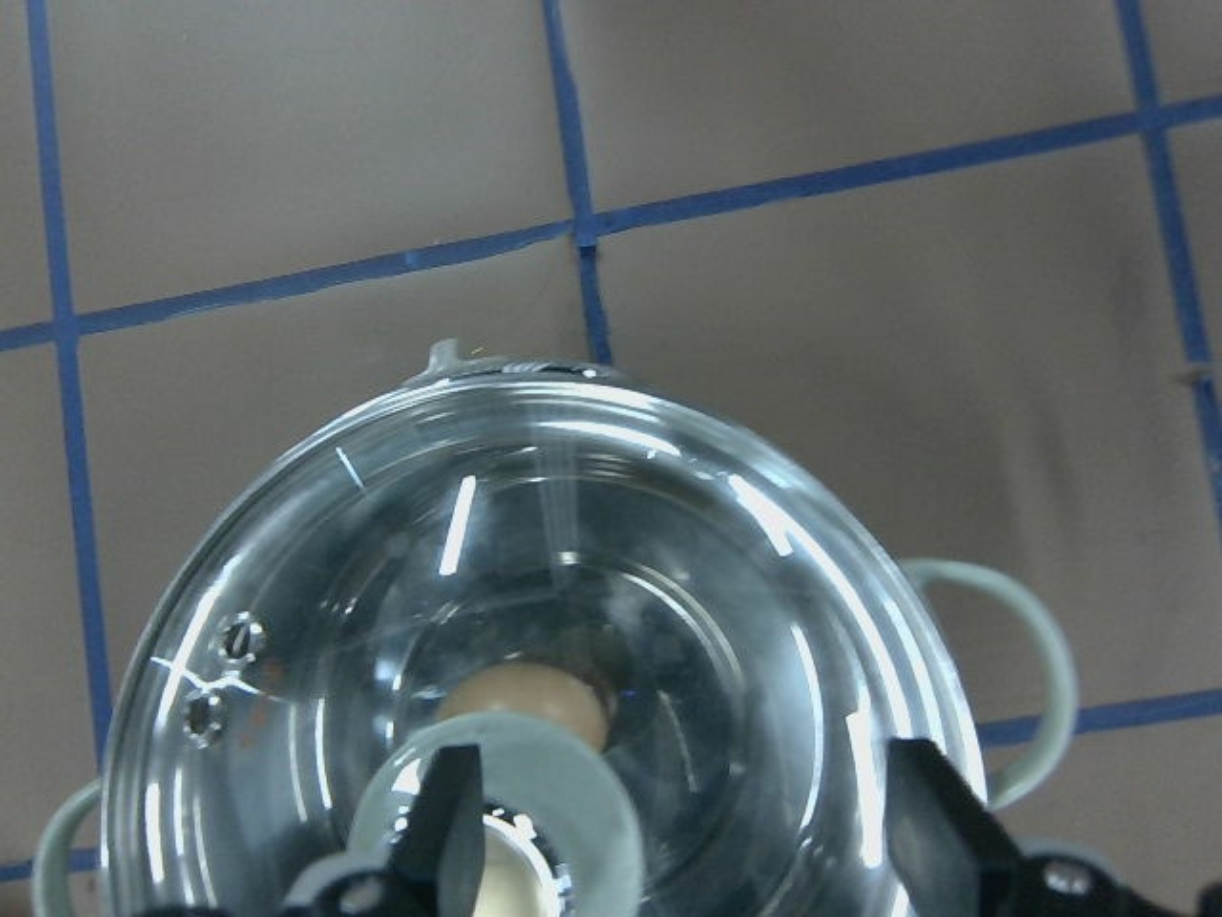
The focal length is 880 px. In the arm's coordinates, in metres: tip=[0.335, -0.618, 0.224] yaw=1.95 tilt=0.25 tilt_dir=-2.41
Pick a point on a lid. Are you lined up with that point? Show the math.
Lid: pixel (558, 526)
Spot straight below the gripper: (691, 683)
Offset right in the picture ≈ -0.044 m
Offset up in the picture ≈ 0.056 m
Picture right, in the arm's axes = (cos(yaw), sin(yaw)) = (cos(1.95), sin(1.95)) = (-0.370, 0.929)
Picture up, in the arm's axes = (-sin(yaw), cos(yaw)) = (-0.929, -0.370)
Move = offset right × picture right + offset up × picture up = -0.044 × (-0.370, 0.929) + 0.056 × (-0.929, -0.370) = (-0.036, -0.062) m
New position = tip + move = (0.335, -0.618) + (-0.036, -0.062) = (0.299, -0.680) m
Length of the move = √((-0.036)² + (-0.062)²) = 0.072 m
Lined up (within 0.02 m)? 0.072 ≥ 0.02, so no
